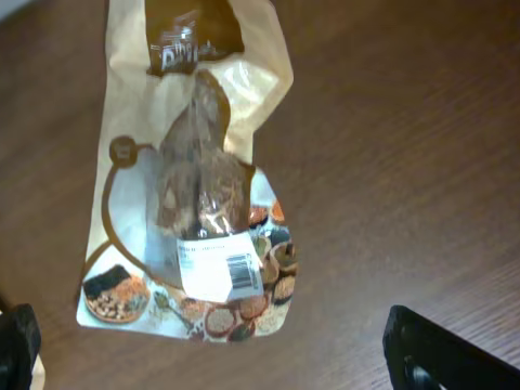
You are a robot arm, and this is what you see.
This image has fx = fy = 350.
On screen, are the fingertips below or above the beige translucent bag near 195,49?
below
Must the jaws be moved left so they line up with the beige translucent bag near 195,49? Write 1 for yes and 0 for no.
1
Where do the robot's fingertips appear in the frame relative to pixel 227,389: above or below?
above
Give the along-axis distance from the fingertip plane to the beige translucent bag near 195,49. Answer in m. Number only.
0.150
